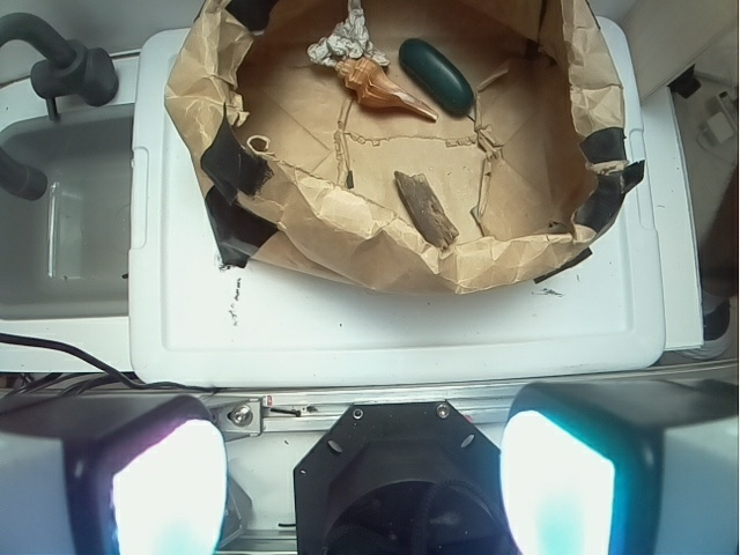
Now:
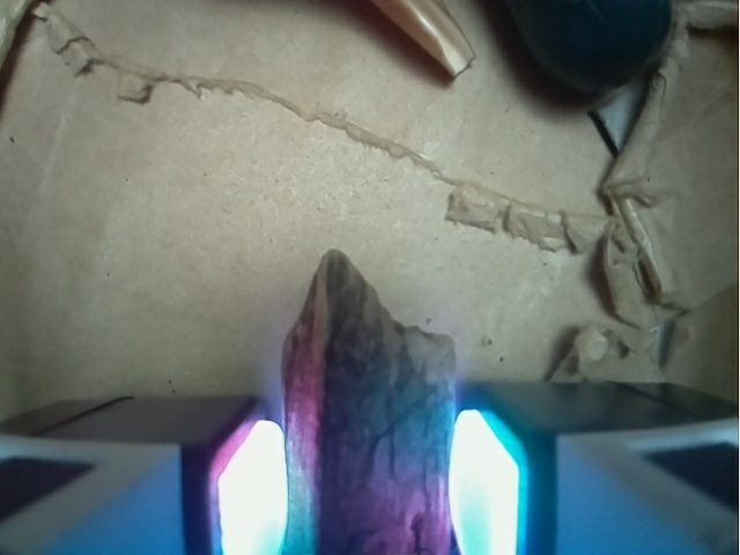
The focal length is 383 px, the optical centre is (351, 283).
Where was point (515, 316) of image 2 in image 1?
[466, 160]
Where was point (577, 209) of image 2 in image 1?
[471, 135]
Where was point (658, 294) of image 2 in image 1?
[493, 145]
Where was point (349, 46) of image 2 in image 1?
[414, 121]
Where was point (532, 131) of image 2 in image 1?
[456, 124]
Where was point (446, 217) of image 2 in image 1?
[445, 147]
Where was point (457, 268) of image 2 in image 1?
[451, 155]
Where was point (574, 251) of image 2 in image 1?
[473, 143]
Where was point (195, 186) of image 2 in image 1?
[395, 158]
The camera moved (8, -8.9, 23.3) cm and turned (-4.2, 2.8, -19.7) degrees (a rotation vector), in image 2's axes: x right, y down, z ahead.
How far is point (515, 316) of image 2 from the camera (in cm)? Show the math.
Match in image 1: (466, 160)
Lens distortion: small
Without the rotation = (466, 160) rotated by (4.2, -2.8, 19.7) degrees = (488, 175)
Parallax in y = 175 − 316 = -141 px
Pixels from centre = 175 − 283 = -108 px
Depth = (focal length × move down − pixels from centre × move ahead) ÷ parallax = (383 × (-8.9) − (-108) × 23.3) ÷ (-141) = (-3408.7 − (-2516.4)) ÷ (-141) = -892.3 ÷ (-141) = 6.3 cm
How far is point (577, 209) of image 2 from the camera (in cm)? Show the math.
Match in image 1: (471, 135)
Lens distortion: small
Without the rotation = (471, 135) rotated by (4.2, -2.8, 19.7) degrees = (502, 152)
Parallax in x = 502 − 577 = -75 px
Pixels from centre = 502 − 351 = 151 px
Depth = (focal length × move right − pixels from centre × move ahead) ÷ parallax = (383 × 8 − 151 × 23.3) ÷ (-75) = (3064 − 3518.3) ÷ (-75) = -454.3 ÷ (-75) = 6.1 cm
